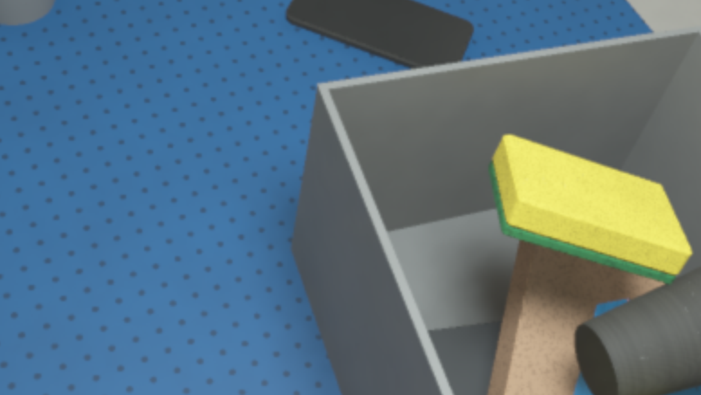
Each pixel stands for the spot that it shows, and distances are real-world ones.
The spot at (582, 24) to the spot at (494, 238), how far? ~10.0 inches
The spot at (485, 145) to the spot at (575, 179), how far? ~4.4 inches
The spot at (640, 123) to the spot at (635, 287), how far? ~5.0 inches
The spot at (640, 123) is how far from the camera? 27.9 inches or so.
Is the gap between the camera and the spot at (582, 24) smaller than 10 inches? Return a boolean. false
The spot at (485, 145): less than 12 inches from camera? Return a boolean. false
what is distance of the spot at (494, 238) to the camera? Looks like 28.6 inches.
